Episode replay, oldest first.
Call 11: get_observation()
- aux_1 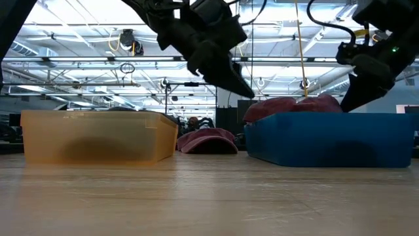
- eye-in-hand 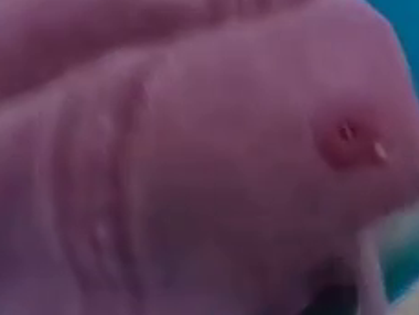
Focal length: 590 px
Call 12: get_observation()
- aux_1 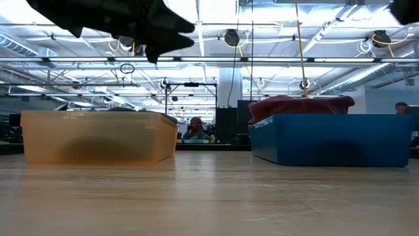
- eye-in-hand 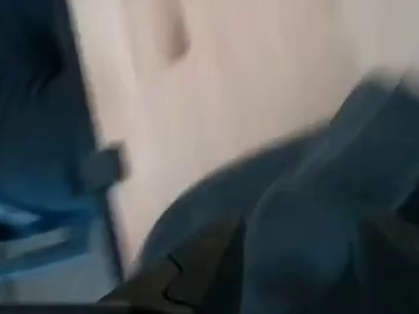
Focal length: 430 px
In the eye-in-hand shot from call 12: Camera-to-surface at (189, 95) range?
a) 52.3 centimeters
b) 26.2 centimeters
b
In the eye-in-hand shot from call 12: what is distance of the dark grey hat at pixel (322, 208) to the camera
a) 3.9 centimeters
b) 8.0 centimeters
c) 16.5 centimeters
c
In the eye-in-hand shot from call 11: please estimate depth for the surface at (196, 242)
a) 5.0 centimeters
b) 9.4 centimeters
b
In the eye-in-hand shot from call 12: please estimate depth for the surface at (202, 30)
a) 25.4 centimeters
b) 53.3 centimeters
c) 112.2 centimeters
a
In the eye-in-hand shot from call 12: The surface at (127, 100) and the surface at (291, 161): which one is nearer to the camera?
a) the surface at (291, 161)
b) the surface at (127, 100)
a
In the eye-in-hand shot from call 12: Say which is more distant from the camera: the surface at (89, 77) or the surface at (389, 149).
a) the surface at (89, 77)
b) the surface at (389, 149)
a
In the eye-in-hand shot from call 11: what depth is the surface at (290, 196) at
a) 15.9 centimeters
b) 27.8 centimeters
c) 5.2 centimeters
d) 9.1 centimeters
d
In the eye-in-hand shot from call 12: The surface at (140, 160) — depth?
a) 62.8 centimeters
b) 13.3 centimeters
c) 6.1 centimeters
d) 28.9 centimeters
d
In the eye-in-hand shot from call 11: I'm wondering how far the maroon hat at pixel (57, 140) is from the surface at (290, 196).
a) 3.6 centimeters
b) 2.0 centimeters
a
